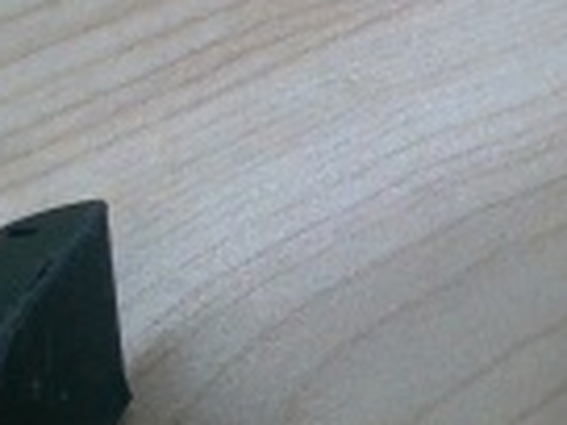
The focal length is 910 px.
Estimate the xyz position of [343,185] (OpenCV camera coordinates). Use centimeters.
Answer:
(0.8, -0.3, 11.7)

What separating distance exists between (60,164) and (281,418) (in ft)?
0.149

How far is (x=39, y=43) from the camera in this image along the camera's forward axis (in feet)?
0.431

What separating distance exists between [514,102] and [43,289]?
71 millimetres

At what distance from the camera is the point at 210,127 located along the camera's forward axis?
123mm

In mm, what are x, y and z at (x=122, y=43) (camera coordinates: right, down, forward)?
(-22, -23, 131)

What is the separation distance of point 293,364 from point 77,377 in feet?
0.092

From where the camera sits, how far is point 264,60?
0.128 metres

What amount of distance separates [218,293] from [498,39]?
0.178 feet

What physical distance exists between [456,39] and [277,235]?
4.0cm

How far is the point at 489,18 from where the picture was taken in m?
0.130

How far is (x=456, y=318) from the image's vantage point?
10.7 centimetres

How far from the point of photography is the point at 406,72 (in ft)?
0.414

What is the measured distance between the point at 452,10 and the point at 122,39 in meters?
0.047

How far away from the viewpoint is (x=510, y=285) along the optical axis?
10.9 centimetres

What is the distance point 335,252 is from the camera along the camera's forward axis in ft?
0.369

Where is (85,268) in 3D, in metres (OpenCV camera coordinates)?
(-0.019, 0.006, 0.090)

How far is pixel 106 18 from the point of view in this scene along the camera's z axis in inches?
5.25
